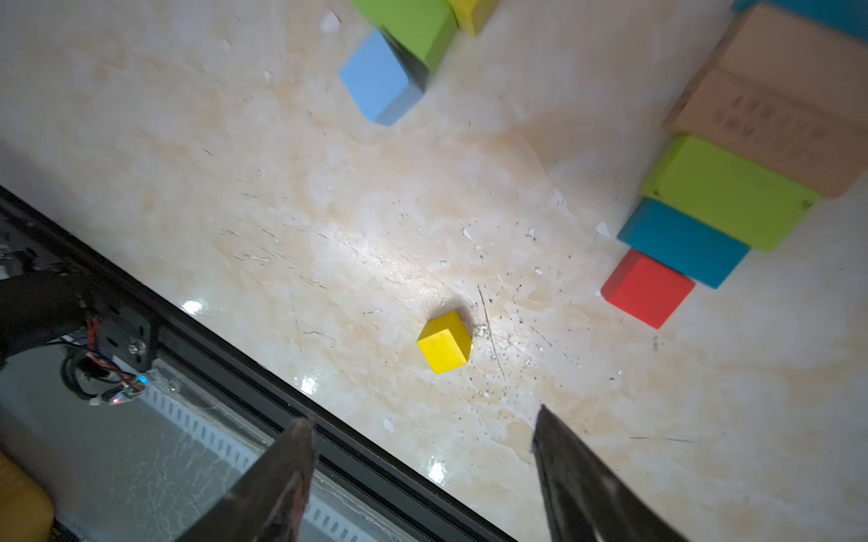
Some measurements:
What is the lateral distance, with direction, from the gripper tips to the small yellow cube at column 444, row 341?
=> Approximately 1.2 cm to the right.
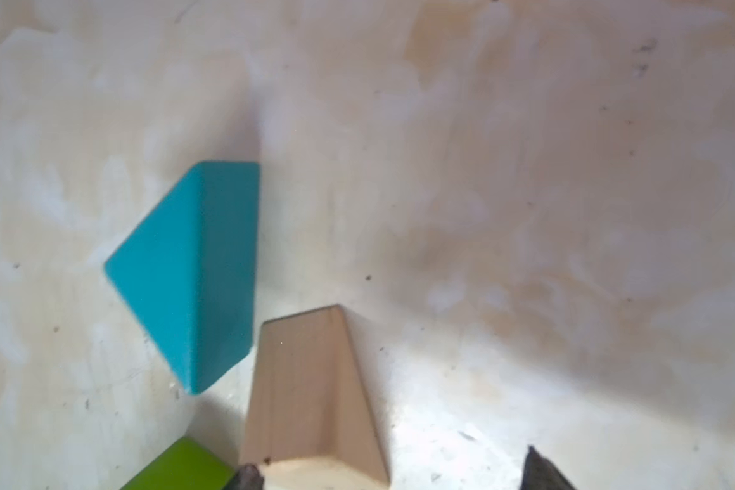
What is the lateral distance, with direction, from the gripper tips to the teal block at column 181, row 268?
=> Approximately 5.3 cm to the left.
